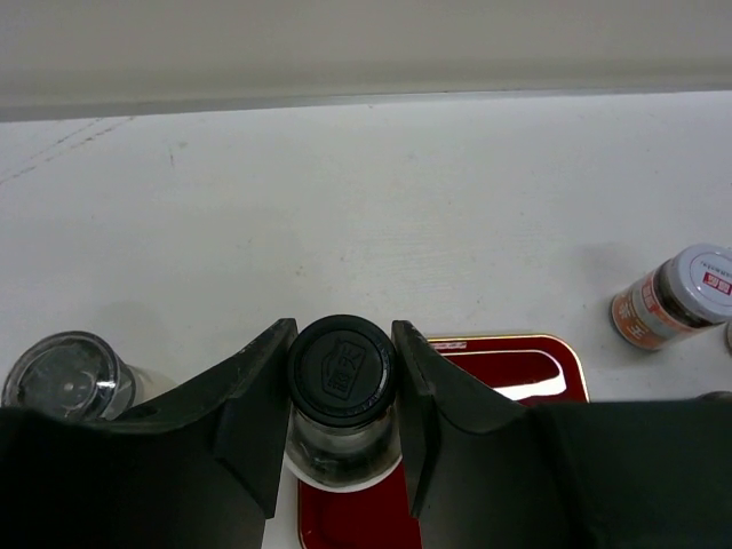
How far from the camera would you say pixel <413, 56> is, in inches? Use a full sentence. Looking through the camera, pixel <413, 56> is about 19.8 in away.
Say the depth of pixel <302, 248>. (Unit: inches) Use a full sentence. Seen from the camera, pixel <302, 248> lies at a depth of 17.1 in.
What is the depth value of pixel <376, 92>, in inches? Use a full sentence. Measured from the camera, pixel <376, 92> is 20.9 in away.
Need depth of pixel <125, 44> from the camera. (Unit: inches) Use a full sentence. Measured from the camera, pixel <125, 44> is 18.3 in away.
Could you estimate how far pixel <451, 181> is from the camera, in inches? Use a full sentence. Pixel <451, 181> has a depth from the camera of 18.7 in.
